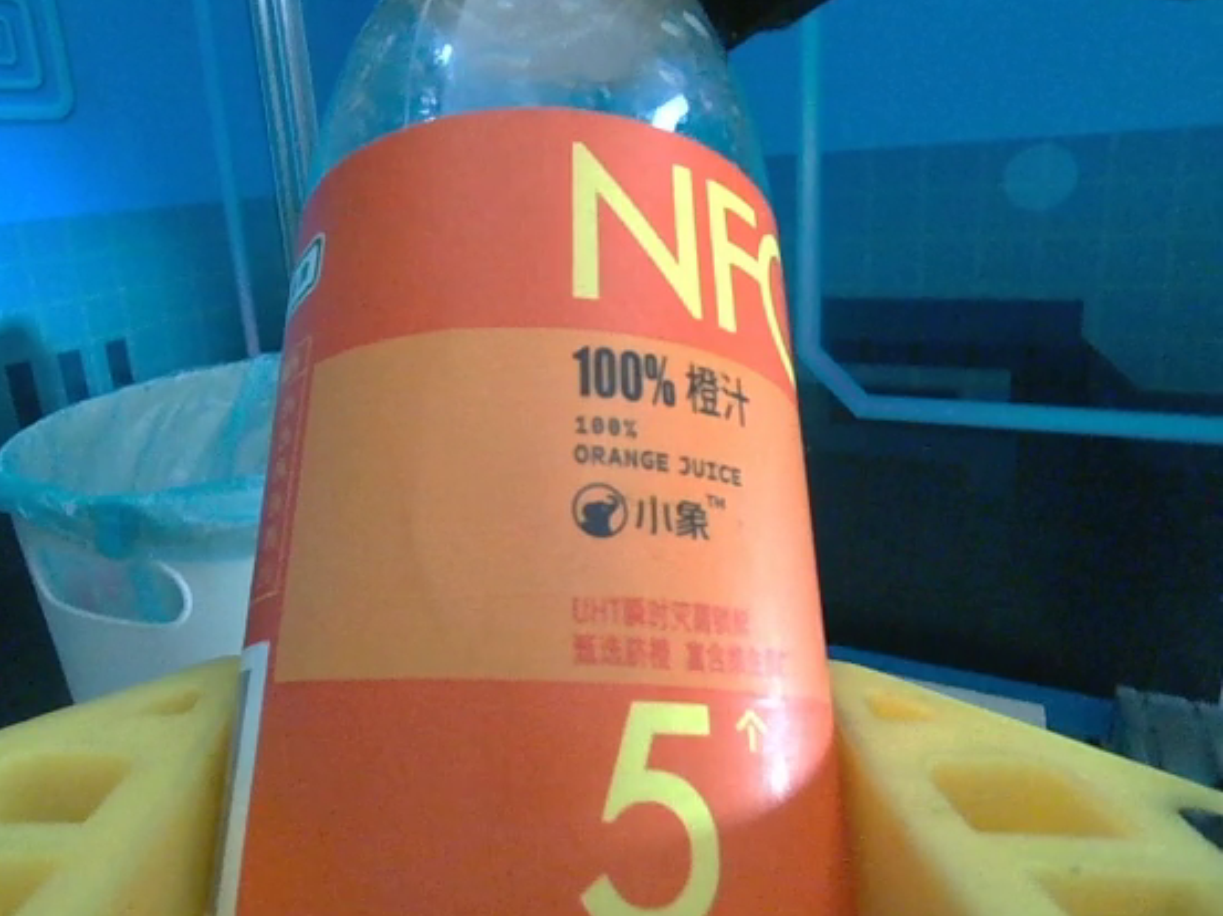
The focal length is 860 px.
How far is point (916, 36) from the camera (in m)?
0.593
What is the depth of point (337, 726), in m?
0.062
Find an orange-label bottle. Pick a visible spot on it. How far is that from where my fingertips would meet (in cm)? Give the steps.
Where the fingertips would meet: pixel (527, 713), depth ≈ 9.3 cm
Orange-label bottle: pixel (538, 651), depth ≈ 6.1 cm
Forward = object depth - fingertip depth = 6.1 - 9.3 = -3.2 cm
Right of the fingertips ≈ 0.0 cm
Down from the fingertips ≈ -1.6 cm
Distance = √(forward² + right² + down²) = √((-3.2)² + 0.0² + (-1.6)²) = 3.6 cm
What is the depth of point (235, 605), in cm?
32.3
